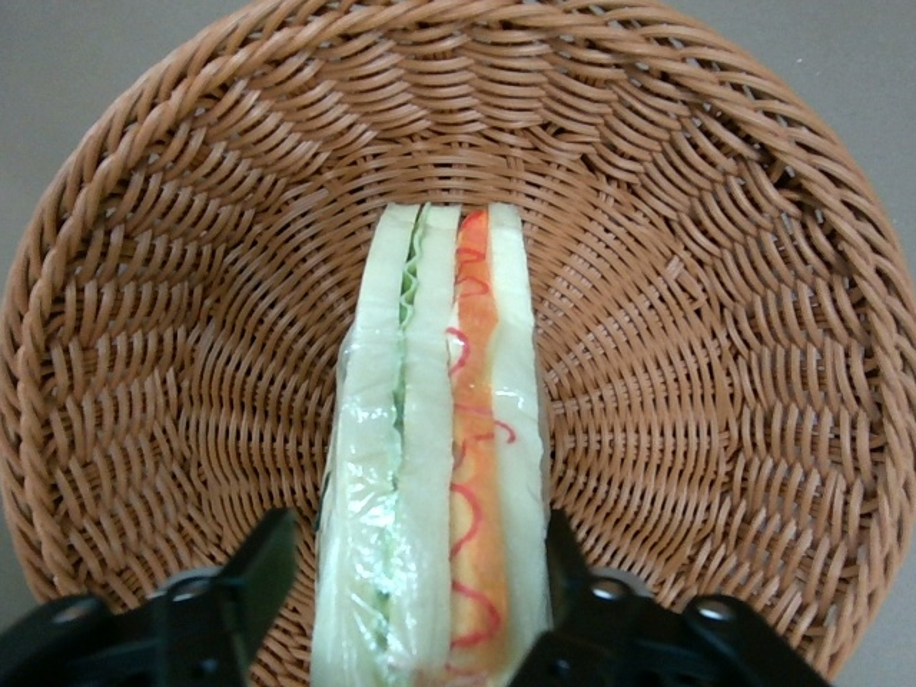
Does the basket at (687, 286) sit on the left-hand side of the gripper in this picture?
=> No
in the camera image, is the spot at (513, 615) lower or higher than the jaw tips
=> Lower
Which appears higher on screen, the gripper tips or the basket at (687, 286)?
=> The basket at (687, 286)
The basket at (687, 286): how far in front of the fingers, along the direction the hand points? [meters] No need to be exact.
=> 0.05
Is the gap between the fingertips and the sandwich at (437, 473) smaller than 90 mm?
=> Yes
